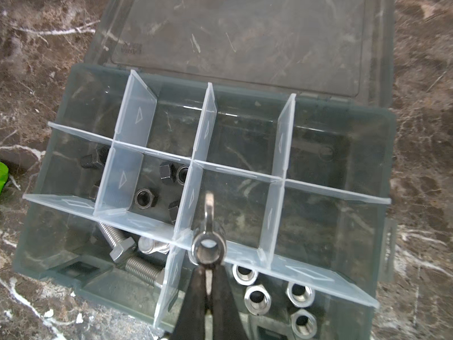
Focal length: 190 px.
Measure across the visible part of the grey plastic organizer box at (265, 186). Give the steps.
Real span ≈ 29.6 cm
Edge pixels: (49, 142), (385, 211)
Span in pixels = √((385 − 49)² + (211 − 142)²) = 343 px
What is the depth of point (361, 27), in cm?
20.6
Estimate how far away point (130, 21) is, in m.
0.250
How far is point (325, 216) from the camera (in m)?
0.186
